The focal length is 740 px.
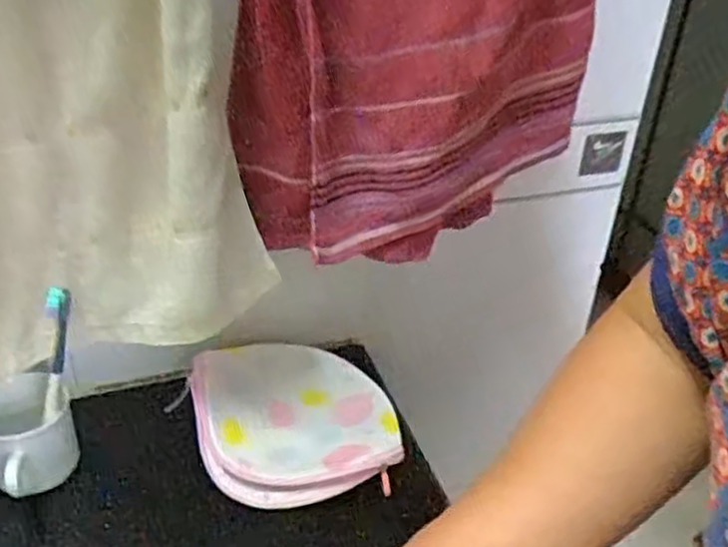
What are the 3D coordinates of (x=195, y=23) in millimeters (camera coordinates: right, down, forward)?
(-117, -174, 512)

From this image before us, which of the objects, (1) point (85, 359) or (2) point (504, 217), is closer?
(1) point (85, 359)

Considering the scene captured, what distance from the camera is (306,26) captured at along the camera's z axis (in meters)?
0.468

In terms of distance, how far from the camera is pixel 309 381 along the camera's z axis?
0.736m

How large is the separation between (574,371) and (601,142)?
1.452 feet

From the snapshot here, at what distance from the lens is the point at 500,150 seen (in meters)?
0.564

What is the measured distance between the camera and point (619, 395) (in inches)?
14.95

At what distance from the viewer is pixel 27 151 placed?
491 millimetres

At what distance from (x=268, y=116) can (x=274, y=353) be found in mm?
290

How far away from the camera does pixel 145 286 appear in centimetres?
57.2

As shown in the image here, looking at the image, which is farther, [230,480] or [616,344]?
[230,480]

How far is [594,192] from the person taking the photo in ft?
2.666

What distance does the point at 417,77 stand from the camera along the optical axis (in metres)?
0.493

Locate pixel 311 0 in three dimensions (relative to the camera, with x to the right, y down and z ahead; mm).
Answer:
(-32, -168, 453)

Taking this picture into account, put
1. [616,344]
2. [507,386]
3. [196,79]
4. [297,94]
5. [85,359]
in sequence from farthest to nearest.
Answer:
[507,386] > [85,359] > [297,94] > [196,79] > [616,344]

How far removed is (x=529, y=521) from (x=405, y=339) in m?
0.487

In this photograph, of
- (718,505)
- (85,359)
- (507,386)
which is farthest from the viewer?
(507,386)

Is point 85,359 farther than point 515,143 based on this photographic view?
Yes

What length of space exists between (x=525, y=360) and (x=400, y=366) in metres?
0.164

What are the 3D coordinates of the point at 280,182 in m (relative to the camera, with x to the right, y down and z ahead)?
(-0.065, -0.071, 0.576)

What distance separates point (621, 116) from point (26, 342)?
0.597m

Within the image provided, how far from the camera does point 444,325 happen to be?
0.865 metres

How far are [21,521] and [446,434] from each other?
50.0cm
